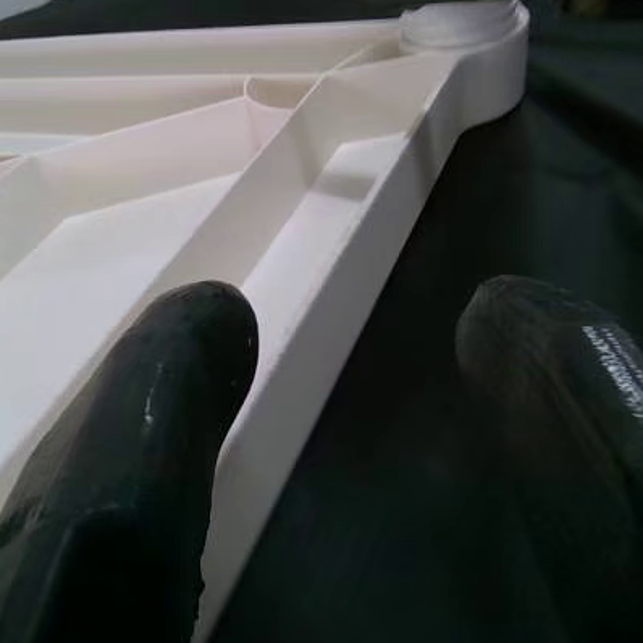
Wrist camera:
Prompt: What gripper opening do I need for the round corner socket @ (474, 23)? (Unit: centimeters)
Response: 1.7

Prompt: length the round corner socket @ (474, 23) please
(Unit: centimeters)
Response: 4.4

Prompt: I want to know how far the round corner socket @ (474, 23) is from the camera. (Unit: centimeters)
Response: 23.6

